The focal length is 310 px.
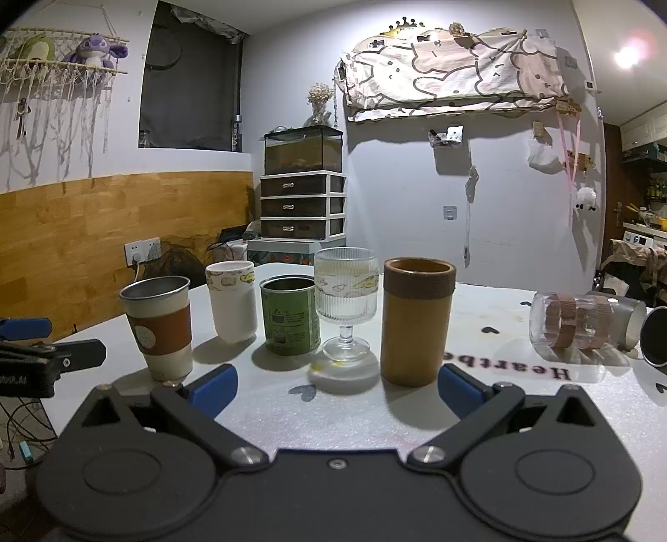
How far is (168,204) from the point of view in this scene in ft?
3.71

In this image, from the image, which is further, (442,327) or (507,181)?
(507,181)

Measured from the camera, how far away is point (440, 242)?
124.5 cm

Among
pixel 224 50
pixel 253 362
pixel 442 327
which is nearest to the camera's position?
pixel 442 327

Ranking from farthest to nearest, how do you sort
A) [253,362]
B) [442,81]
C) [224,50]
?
[224,50] → [442,81] → [253,362]

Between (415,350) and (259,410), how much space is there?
16.0cm

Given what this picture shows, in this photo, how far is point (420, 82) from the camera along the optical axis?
1042mm

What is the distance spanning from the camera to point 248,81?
1423 mm

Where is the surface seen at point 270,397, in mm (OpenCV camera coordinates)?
(-70, 106, 288)

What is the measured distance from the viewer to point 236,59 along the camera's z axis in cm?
137.2

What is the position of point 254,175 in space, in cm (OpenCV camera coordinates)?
(-46.9, -62.1, 157.0)

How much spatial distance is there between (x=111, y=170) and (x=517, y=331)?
51.62 inches

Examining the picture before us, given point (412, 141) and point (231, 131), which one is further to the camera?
point (231, 131)

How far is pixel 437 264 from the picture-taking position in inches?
12.20

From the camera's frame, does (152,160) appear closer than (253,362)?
No

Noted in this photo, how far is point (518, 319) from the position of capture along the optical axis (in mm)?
450

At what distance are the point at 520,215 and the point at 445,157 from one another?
1.261 feet

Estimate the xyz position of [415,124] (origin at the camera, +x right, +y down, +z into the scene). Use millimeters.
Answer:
(311, -689, 1142)

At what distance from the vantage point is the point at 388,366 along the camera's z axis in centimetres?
31.6

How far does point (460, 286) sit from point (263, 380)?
1.550 feet

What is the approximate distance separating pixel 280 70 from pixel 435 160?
0.97 m

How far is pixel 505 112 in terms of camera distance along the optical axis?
0.95 metres

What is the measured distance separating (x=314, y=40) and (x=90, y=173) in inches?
48.32
